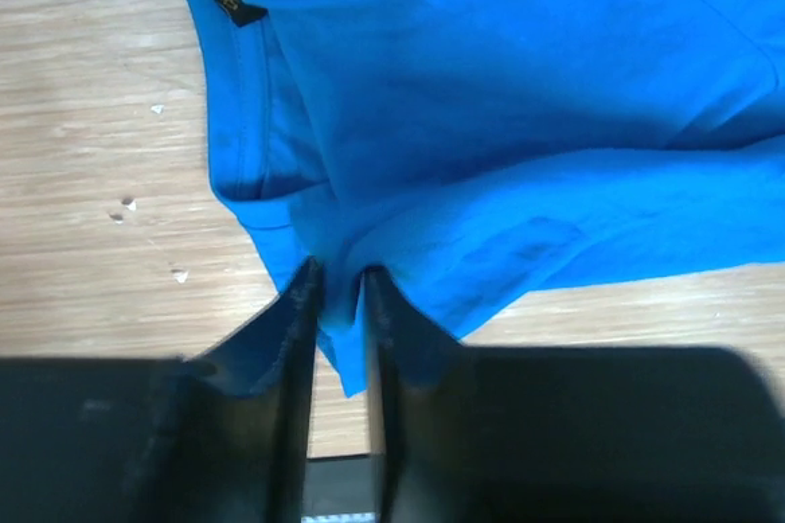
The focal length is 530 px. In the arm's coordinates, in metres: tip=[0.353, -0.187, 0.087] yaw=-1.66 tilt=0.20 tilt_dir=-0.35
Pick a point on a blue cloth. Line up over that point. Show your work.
Blue cloth: at (503, 90)
Spot straight below the gripper: (336, 151)
Gap right in the picture: about 0.059 m
Gap up in the picture: about 0.022 m
Picture right, in the arm's axes = (cos(yaw), sin(yaw)) = (cos(-1.66), sin(-1.66)) = (-0.089, -0.996)
Picture up, in the arm's axes = (-sin(yaw), cos(yaw)) = (0.996, -0.089)
Move = gap right * picture right + gap up * picture up = 0.059 * (-0.089, -0.996) + 0.022 * (0.996, -0.089) = (0.017, -0.061) m
New position = tip + move = (0.353, -0.187) + (0.017, -0.061) = (0.370, -0.248) m
Distance to move = sqrt(0.017^2 + (-0.061)^2) = 0.063 m
Lined up before the move (within 0.02 m)? 0.063 >= 0.02, so no
